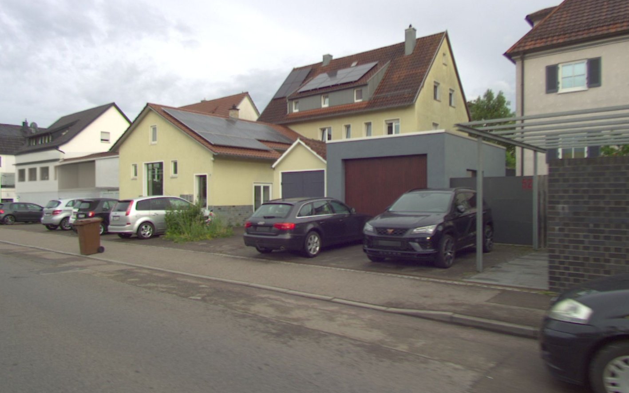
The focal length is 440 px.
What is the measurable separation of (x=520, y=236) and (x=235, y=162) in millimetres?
13982

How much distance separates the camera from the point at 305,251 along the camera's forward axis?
10.6m

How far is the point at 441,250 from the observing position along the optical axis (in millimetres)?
8772

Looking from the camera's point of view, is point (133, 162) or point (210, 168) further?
point (133, 162)

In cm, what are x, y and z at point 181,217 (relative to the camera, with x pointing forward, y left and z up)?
(1572, 474, -72)

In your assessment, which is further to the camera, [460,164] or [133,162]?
[133,162]

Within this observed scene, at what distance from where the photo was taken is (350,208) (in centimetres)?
1248

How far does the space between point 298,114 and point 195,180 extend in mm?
11850

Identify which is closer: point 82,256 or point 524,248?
point 524,248

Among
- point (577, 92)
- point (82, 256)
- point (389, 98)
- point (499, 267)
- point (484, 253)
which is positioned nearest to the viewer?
point (499, 267)

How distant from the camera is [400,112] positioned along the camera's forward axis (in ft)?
88.0

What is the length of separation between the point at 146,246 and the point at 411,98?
58.9ft

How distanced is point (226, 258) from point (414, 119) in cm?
1843

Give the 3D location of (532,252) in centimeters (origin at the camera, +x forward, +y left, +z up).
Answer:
(1034, -504, -126)

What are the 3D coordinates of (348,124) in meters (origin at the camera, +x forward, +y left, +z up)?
(29.68, -2.28, 4.68)

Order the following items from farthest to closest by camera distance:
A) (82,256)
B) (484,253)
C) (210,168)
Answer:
(210,168)
(82,256)
(484,253)

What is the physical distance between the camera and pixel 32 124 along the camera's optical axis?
2569 inches

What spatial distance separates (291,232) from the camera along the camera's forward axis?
1029cm

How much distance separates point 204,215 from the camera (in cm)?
1668

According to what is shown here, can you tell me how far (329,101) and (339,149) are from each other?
1532 cm

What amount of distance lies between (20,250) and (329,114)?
19920mm

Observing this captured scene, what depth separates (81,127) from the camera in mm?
47747

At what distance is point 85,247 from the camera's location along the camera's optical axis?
1321cm
